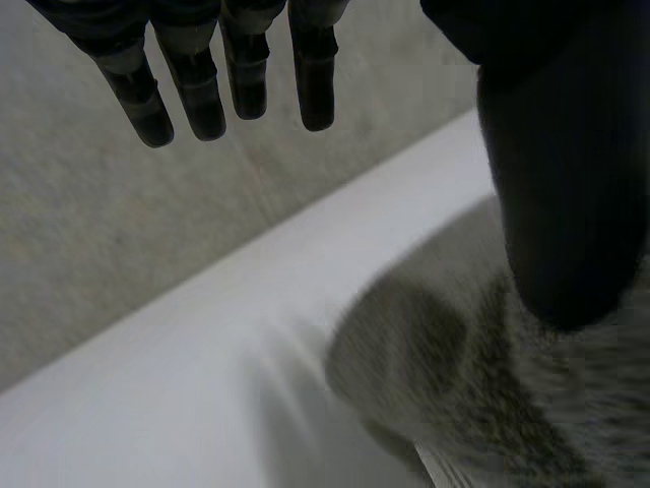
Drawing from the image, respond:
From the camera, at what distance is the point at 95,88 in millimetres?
511

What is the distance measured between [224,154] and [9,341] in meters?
0.382

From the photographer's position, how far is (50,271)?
52.9 centimetres

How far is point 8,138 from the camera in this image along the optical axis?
486 millimetres

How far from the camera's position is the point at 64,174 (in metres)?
0.515

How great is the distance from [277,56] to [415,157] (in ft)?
0.863

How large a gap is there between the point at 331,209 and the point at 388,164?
149mm

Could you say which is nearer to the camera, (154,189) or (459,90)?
(154,189)

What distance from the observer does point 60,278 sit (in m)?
0.534

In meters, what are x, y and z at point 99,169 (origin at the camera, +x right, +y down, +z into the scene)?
(-0.303, -0.104, 0.529)

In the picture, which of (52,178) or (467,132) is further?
(467,132)

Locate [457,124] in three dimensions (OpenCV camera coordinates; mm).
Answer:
(233, -217, 702)

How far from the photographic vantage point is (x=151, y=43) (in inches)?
20.65

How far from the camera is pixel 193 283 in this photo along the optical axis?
576 mm

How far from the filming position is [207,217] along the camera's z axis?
595 millimetres

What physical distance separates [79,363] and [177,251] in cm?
19.0

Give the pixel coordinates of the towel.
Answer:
(457, 377)
